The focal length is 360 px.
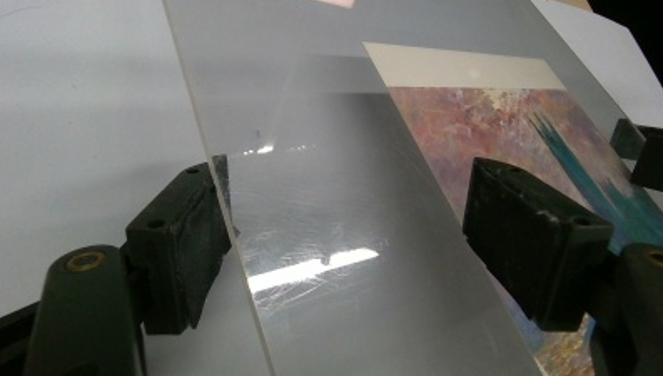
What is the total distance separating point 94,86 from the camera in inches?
4.28

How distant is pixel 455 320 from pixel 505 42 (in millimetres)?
192

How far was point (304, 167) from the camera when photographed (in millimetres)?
136

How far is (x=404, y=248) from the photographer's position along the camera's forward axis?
138 millimetres

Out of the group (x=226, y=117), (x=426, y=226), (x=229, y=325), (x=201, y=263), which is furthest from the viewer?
(x=426, y=226)

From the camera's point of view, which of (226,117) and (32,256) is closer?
(32,256)

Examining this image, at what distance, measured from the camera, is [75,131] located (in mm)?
103

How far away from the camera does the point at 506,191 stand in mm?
83

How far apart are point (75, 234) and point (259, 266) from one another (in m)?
0.049

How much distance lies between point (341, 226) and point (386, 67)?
5.9 centimetres

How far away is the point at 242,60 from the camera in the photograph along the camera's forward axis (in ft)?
0.455

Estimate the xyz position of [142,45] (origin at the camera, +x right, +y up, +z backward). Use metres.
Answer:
(-0.064, 0.048, -0.121)

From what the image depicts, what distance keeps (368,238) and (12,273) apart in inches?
3.97

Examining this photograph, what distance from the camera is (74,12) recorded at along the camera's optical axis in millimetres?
113

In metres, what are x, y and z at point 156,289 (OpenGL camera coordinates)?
(-0.032, -0.019, -0.066)

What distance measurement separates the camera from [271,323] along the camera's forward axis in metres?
0.106

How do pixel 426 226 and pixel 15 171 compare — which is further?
pixel 426 226

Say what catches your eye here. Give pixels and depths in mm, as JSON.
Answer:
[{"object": "sheet", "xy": [329, 151], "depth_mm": 145}]
